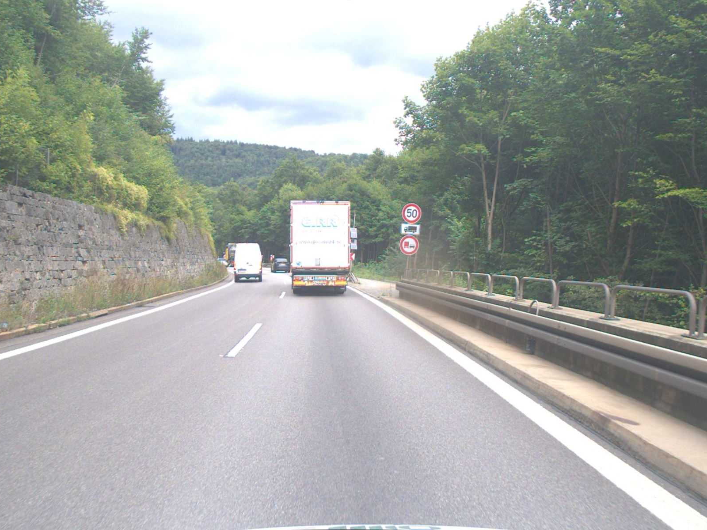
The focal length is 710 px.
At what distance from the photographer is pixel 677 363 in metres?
6.47

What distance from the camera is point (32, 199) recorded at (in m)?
18.9

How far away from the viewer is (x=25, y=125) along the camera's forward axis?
18.4 m

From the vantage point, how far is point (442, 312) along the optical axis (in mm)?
19119

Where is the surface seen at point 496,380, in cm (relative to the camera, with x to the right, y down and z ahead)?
(186, 144, 930)

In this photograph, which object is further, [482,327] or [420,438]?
[482,327]

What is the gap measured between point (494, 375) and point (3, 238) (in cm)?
1239

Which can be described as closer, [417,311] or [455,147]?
[417,311]

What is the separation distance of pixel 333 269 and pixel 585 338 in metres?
21.3

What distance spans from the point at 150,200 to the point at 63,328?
19662mm

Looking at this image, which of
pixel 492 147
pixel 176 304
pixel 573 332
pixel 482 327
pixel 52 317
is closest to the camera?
pixel 573 332

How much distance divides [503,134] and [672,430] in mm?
24411

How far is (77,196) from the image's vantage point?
23.0 metres

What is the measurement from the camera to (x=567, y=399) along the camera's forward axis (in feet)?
24.5

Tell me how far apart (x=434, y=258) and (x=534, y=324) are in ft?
186

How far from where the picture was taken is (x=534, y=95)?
2043cm

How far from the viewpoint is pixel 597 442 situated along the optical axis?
6.17 meters

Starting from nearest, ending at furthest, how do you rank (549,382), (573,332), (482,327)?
(549,382)
(573,332)
(482,327)

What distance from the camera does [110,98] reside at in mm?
37351

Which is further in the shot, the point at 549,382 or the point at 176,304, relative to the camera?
the point at 176,304

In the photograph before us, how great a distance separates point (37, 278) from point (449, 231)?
49.0 m

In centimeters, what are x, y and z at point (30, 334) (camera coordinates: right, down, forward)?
(-668, 137, 1473)

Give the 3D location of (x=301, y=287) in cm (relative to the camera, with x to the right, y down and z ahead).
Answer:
(-236, 96, 3213)
